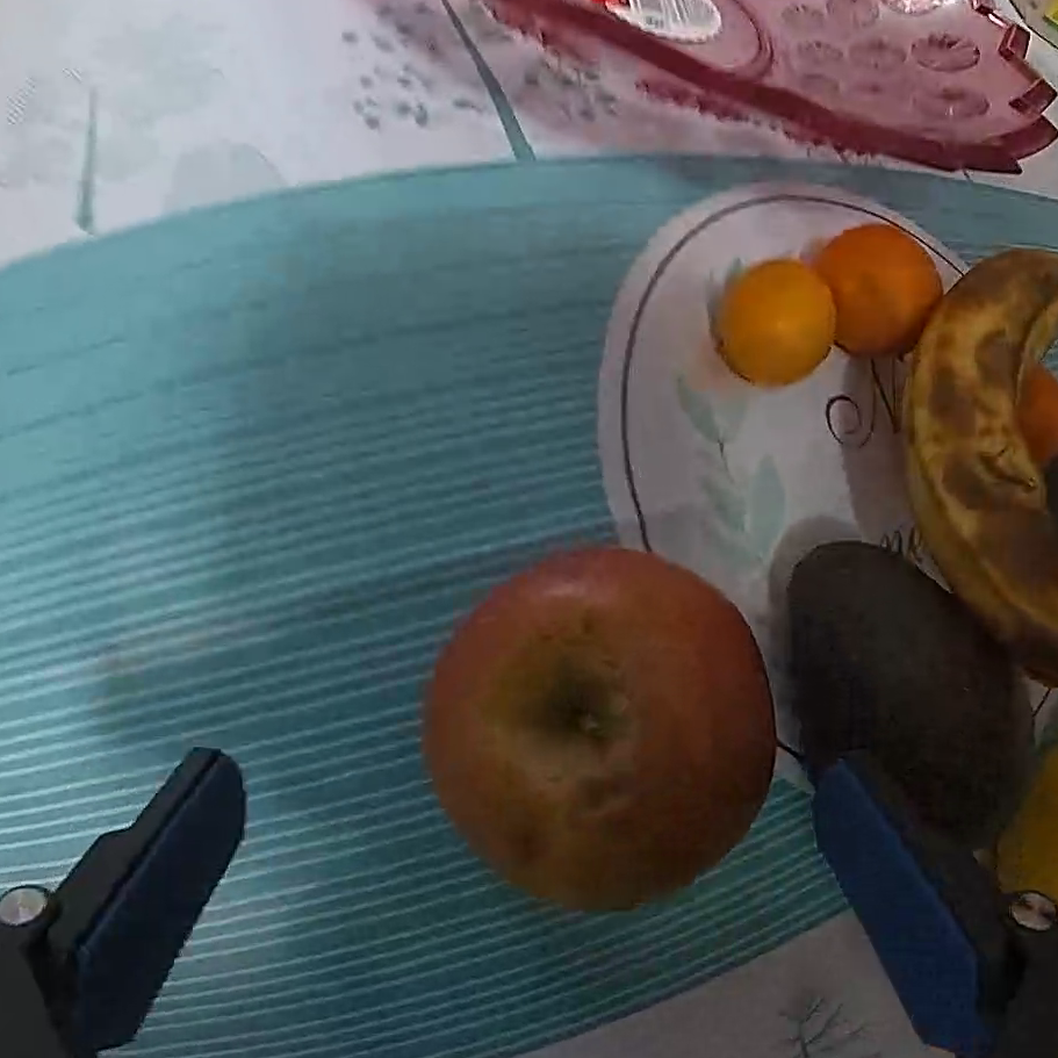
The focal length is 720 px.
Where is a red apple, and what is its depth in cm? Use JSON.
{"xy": [601, 702], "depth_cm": 10.8}
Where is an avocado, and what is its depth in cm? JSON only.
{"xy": [898, 675], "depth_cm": 13.1}
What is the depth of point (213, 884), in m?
0.096
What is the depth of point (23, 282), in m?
0.149
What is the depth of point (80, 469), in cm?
14.6
